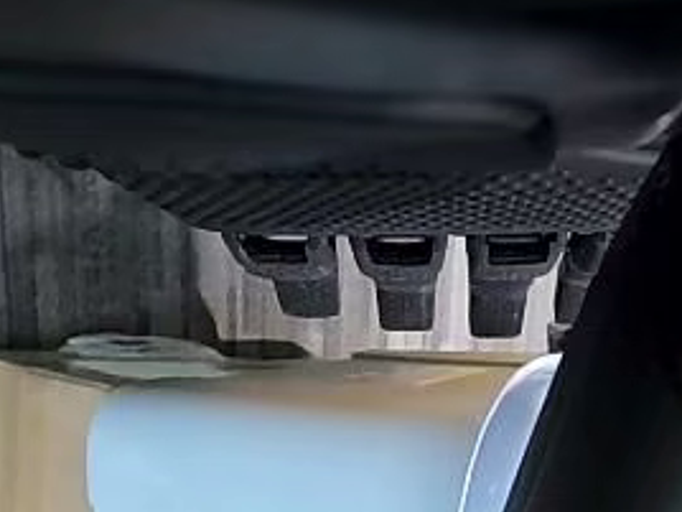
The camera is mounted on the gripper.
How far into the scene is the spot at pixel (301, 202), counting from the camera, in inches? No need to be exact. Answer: 4 inches.
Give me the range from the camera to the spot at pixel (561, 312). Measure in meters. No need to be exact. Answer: 0.15 meters.
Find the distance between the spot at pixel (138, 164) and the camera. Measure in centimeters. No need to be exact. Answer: 7 centimeters.
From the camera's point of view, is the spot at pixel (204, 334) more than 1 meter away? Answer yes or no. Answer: No.
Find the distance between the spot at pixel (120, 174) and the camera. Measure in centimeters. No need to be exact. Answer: 8 centimeters.
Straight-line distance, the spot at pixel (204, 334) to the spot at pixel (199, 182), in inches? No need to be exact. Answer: 29 inches.
